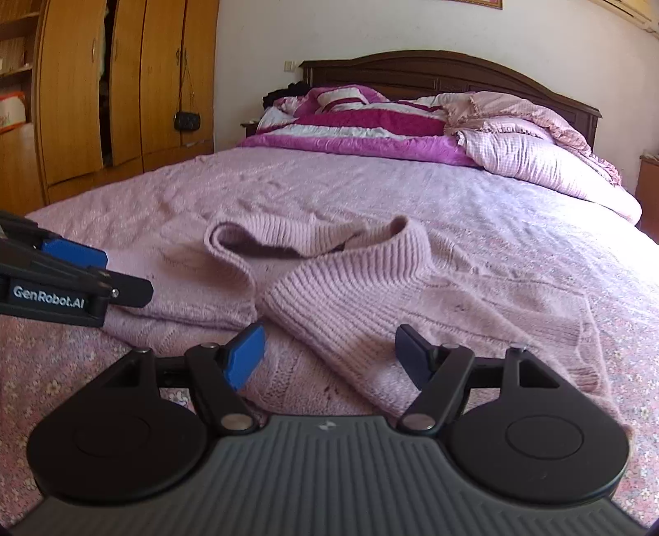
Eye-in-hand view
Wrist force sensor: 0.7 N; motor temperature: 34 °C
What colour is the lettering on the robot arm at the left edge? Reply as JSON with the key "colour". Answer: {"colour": "white"}
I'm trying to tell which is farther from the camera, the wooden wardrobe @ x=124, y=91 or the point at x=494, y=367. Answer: wooden wardrobe @ x=124, y=91
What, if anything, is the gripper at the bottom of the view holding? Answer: The gripper's jaws are open and it isn't holding anything.
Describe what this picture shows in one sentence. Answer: A robot gripper is in front of a bed with a pink knit garment laid on it, with bunched-up bedding by the headboard and a wooden wardrobe to the left.
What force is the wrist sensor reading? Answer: The wrist force sensor reads 0.7 N.
